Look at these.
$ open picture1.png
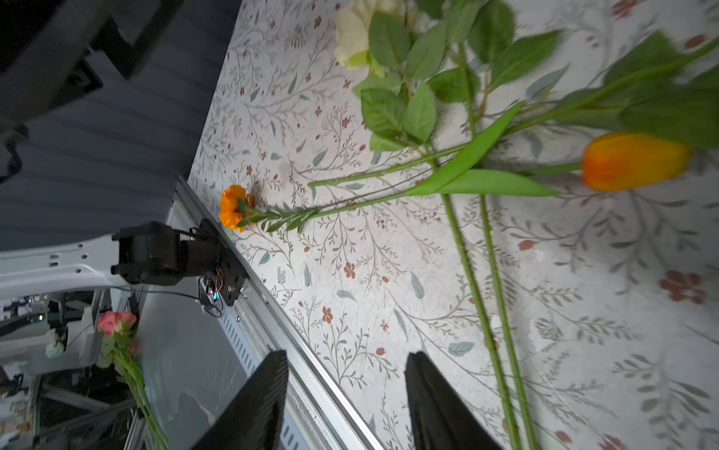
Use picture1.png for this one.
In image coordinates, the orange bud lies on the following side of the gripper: right.
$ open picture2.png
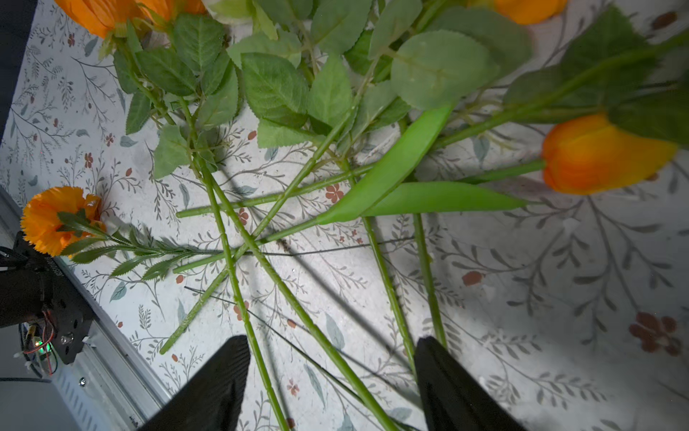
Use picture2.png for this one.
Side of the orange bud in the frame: right.
